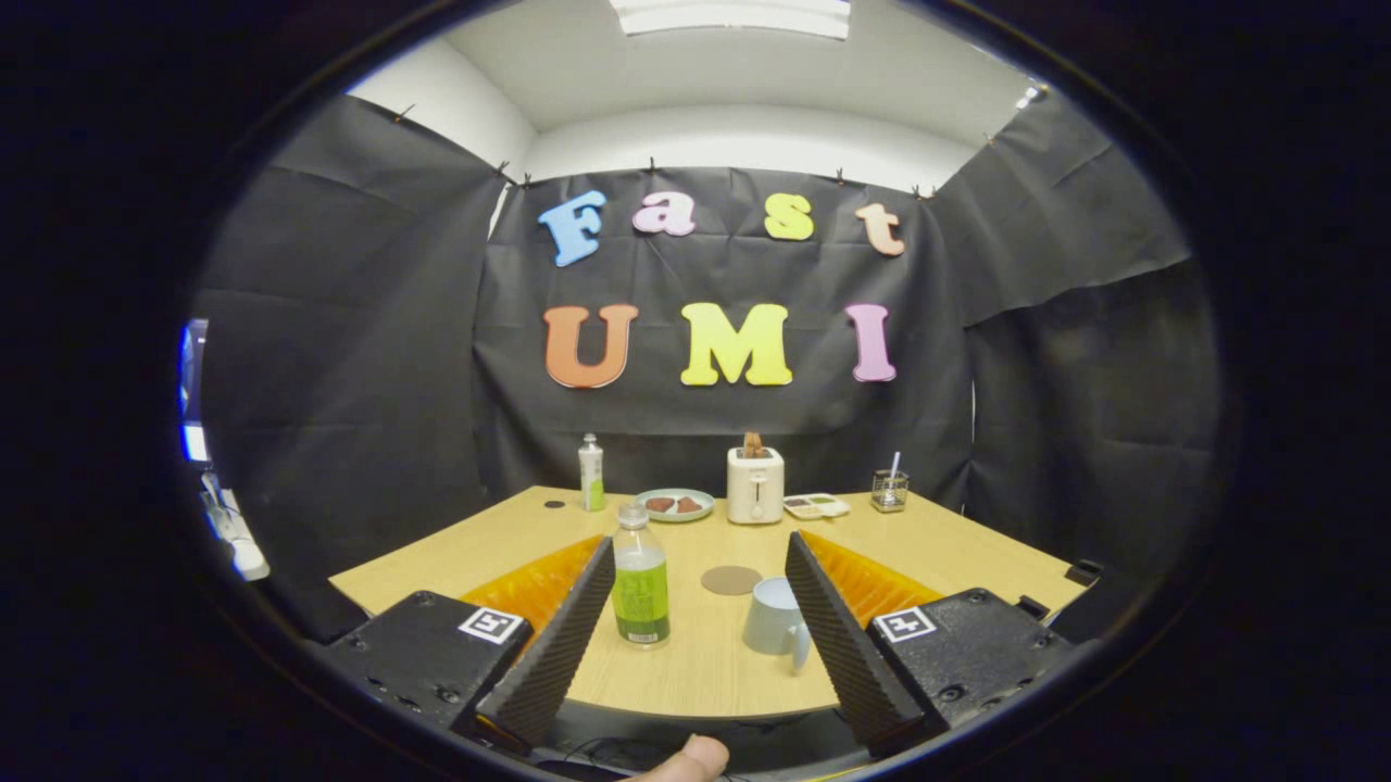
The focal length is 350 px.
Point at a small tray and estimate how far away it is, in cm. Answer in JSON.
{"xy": [816, 506], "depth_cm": 80.1}
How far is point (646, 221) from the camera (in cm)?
109.8
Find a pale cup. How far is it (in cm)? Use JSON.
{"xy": [774, 617], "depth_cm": 27.4}
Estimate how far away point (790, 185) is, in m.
1.118
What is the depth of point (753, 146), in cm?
113.6
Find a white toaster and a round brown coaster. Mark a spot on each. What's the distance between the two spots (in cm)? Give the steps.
White toaster: pixel (755, 484), depth ≈ 73.5 cm
Round brown coaster: pixel (730, 580), depth ≈ 46.3 cm
Offset in the image plane ≈ 12.4 cm
Depth offset = 73.5 − 46.3 = 27.2 cm
Straight-line distance = √(offset in the image plane² + depth offset²) = √(12.4² + 27.2²) = 29.9 cm
